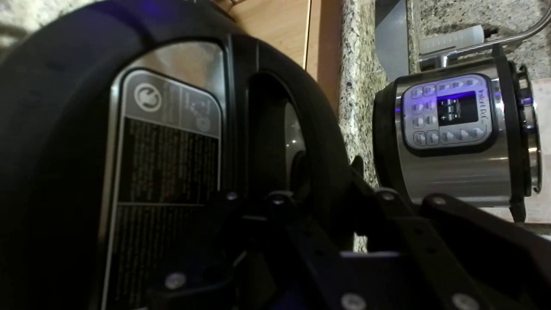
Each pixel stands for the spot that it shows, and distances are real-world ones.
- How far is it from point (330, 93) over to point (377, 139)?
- 0.11 metres
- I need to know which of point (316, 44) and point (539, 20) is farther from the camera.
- point (539, 20)
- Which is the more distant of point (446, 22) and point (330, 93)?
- point (446, 22)
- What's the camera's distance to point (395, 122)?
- 0.48 metres
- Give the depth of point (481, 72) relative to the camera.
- 0.44 metres
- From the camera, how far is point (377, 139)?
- 0.51 metres
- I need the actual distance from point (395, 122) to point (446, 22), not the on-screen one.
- 0.81 metres
